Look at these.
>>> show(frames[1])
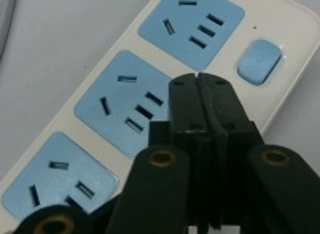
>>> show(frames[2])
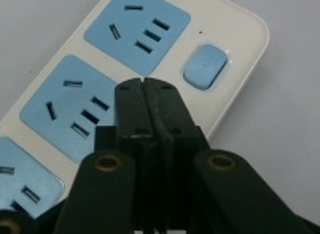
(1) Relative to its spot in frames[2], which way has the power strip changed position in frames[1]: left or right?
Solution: right
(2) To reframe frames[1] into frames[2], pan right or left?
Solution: right
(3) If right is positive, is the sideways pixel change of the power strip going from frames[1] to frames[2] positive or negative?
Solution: negative
